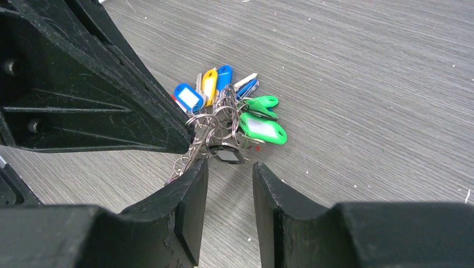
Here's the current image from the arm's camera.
If the frame were rotated by two half-turns, where would the blue tag at (188, 97) sit relative to the green tag at (262, 129), right or left?
left

A point one quarter of the way from the blue tag at (188, 97) toward the green tag at (262, 129) lies on which side of the blue tag at (188, 97), right or left?
right

Measuring in pixels up from the bottom edge of the photo, is the green tag at (262, 129) at a lesser height than the yellow tag at (209, 77)?
yes

